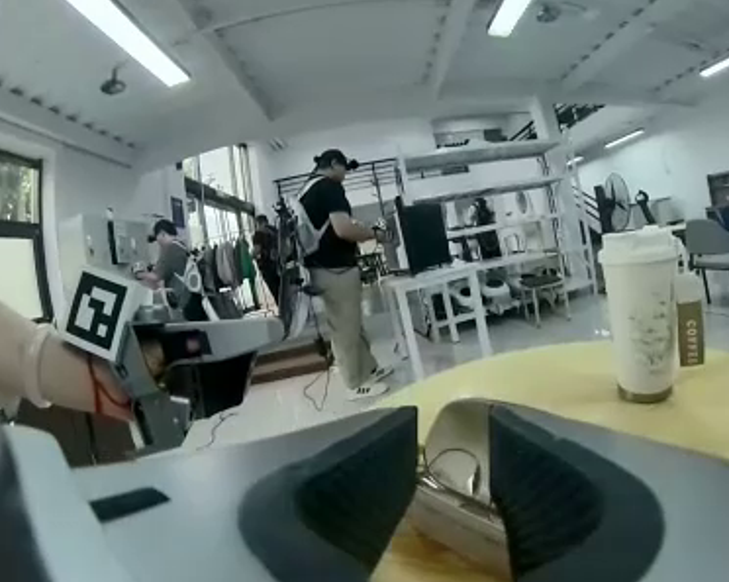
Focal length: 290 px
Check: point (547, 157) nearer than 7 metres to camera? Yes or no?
Yes.
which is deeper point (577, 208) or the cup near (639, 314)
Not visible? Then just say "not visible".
Point (577, 208).
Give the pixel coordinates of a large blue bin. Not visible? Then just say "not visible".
not visible
